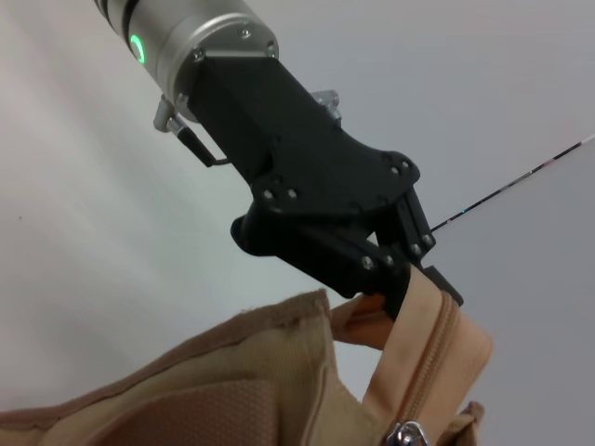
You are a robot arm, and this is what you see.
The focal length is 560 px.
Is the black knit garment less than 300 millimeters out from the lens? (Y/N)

There isn't a black knit garment in this view.

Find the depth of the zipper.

Looks like 162 millimeters.

